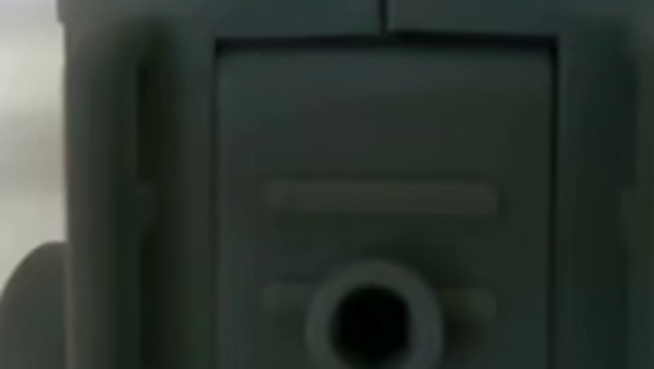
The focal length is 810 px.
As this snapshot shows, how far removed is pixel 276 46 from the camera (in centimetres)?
5.8

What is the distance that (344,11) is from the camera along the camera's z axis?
0.057 m

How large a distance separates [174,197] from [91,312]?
1.0 centimetres

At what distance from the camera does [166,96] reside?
0.196ft

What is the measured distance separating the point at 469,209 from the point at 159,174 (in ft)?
0.075

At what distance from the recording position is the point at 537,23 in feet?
0.184

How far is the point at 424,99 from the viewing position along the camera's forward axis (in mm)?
58

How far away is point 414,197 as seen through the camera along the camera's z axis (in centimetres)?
5.8

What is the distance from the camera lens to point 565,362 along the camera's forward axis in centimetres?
5.9

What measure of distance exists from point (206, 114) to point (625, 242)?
0.032 metres

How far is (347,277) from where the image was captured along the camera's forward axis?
59 mm

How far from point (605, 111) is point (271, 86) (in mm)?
24

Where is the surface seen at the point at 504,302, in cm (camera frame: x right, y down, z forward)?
(1.3, 0.8, 5.9)

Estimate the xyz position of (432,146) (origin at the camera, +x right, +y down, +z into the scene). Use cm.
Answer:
(0.8, -0.3, 5.8)

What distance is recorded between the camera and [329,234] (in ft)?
0.194

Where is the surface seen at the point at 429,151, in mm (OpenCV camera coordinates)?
(7, -2, 58)
